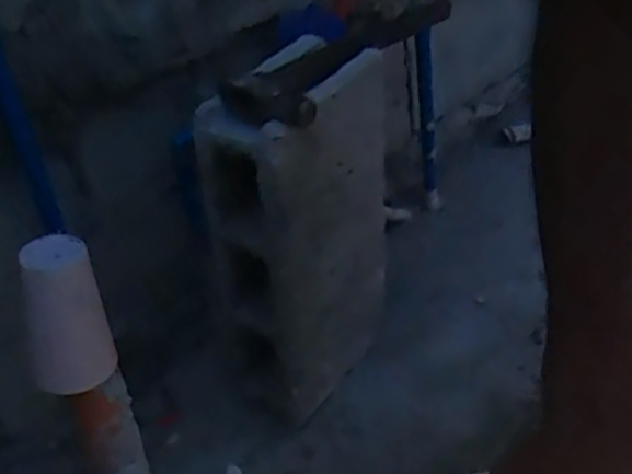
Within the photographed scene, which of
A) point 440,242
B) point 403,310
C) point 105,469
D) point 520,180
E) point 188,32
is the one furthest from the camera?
point 520,180

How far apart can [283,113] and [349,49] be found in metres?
0.163

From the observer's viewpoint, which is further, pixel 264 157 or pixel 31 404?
pixel 31 404

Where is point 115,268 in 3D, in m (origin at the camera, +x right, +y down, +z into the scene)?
(-0.228, 0.036, 0.846)

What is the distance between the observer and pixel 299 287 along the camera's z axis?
779 millimetres

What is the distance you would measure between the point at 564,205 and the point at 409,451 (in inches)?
19.67

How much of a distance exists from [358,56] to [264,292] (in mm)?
258

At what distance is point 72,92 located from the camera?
2.420 ft

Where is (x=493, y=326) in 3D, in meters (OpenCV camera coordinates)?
(0.229, 0.116, 0.973)

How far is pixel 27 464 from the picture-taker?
33.17 inches

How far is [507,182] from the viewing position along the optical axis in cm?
122.0

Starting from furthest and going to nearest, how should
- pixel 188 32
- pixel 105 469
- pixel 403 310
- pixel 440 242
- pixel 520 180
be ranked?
pixel 520 180
pixel 440 242
pixel 403 310
pixel 188 32
pixel 105 469

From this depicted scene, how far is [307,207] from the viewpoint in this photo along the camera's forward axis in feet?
2.409

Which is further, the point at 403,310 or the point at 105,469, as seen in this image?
the point at 403,310

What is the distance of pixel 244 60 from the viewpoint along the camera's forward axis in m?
0.888

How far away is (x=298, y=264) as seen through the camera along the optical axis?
30.05 inches

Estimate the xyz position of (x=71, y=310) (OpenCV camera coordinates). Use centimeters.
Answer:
(-20.6, 6.2, 62.5)

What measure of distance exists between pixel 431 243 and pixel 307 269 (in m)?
0.375

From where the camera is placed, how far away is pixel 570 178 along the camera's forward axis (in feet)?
1.348

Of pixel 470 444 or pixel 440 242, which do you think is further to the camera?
pixel 440 242

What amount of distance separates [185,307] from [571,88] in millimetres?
625

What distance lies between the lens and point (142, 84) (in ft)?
2.642

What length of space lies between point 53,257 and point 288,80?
0.883 feet
